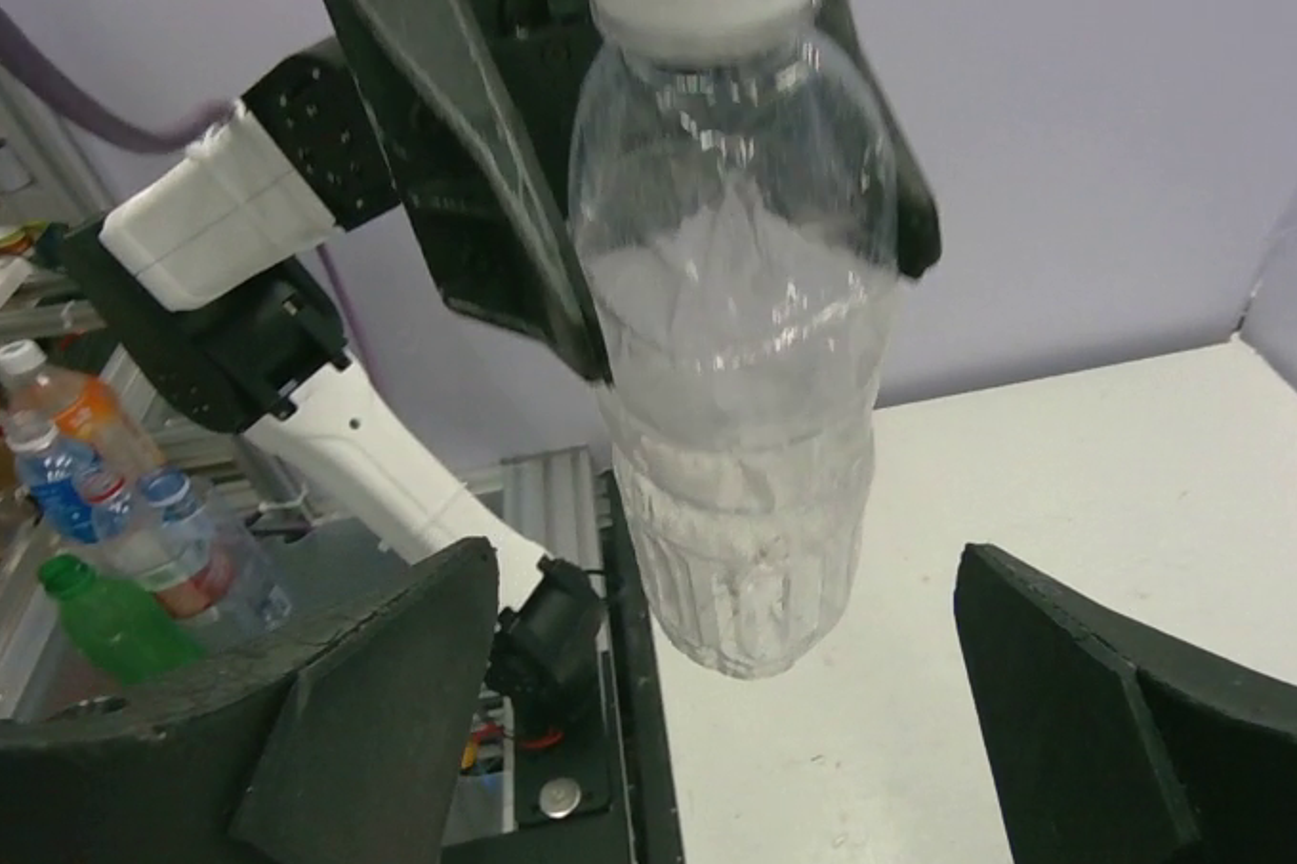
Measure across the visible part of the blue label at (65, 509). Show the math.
True span ≈ 5.4 cm
Edge pixels: (49, 483), (85, 542)
Span in pixels = √((85 − 49)² + (542 − 483)²) = 69 px
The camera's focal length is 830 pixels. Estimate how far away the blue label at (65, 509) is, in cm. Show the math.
Distance = focal length × true span ÷ span in pixels = 830 × 5.4 ÷ 69 = 65.0 cm
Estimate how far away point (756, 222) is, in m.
0.125
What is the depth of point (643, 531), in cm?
20.1
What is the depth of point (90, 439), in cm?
71.6
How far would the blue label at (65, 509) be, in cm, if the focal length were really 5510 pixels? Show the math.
Distance = focal length × true span ÷ span in pixels = 5510 × 5.4 ÷ 69 = 431.2 cm
